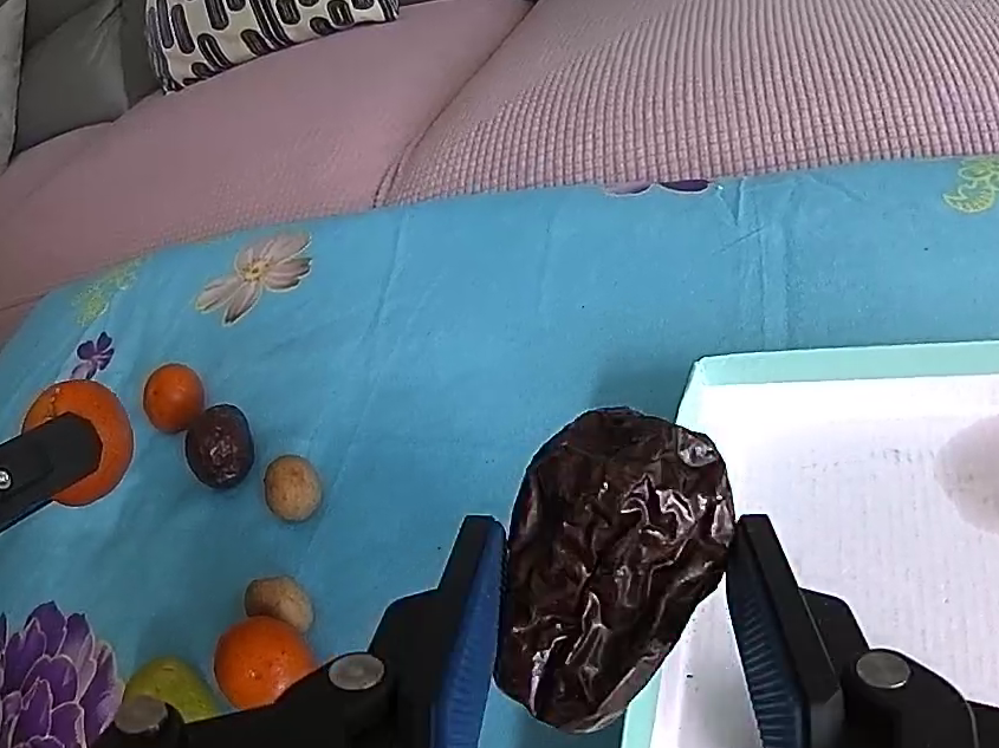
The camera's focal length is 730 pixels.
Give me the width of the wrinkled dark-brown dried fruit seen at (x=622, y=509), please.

3.3 centimetres

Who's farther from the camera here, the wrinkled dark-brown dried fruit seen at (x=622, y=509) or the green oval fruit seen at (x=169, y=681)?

The green oval fruit

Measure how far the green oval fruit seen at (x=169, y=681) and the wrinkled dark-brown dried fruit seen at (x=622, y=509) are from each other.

19.4 centimetres

